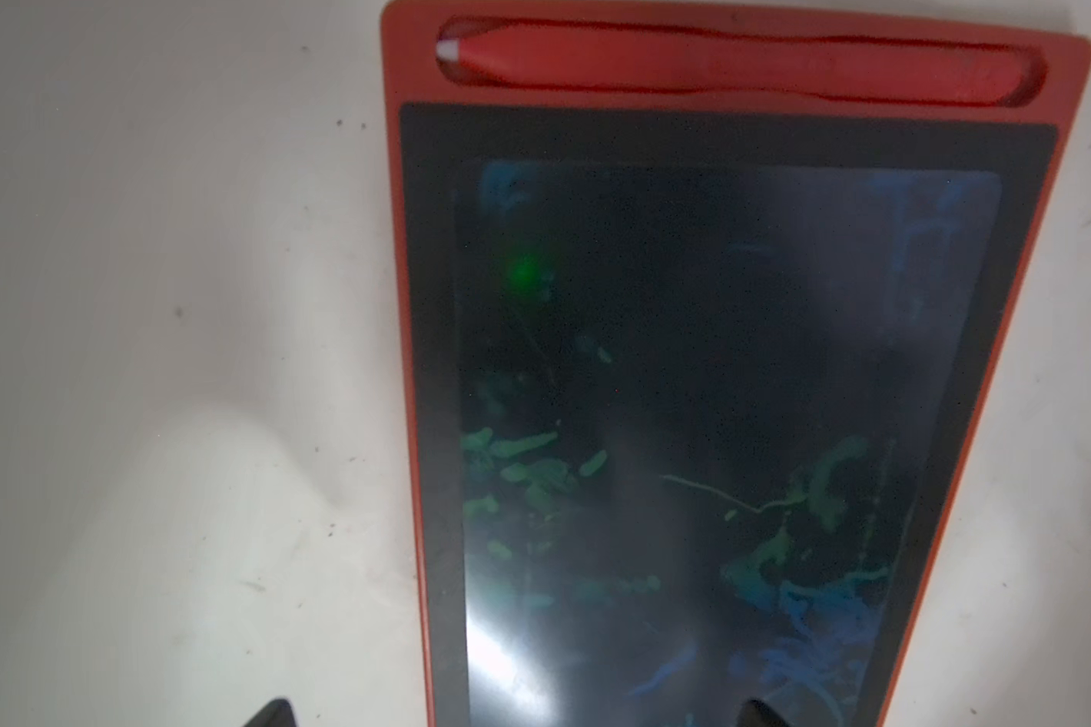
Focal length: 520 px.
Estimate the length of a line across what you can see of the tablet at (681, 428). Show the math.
Actual size ≈ 12.8 cm
Edge pixels: (410, 443), (976, 413)
Apparent size = √((976 - 410)² + (443 - 413)²) = 567 px
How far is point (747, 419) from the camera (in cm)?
11.3
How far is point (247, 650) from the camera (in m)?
0.137
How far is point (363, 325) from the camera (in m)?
0.110
